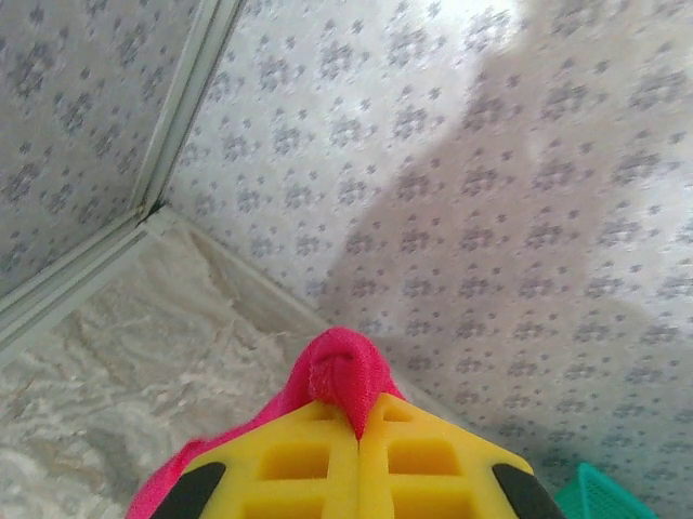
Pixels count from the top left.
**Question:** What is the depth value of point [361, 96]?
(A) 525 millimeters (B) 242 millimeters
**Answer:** A

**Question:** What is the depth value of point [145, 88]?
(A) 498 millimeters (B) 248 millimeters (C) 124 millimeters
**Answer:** A

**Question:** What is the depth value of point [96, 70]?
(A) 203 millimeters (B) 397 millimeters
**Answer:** B

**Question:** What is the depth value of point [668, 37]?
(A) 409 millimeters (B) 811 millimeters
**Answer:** A

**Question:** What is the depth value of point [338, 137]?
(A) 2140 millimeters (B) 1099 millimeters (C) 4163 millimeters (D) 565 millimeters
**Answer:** D

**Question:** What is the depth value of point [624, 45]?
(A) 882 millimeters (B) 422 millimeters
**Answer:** B

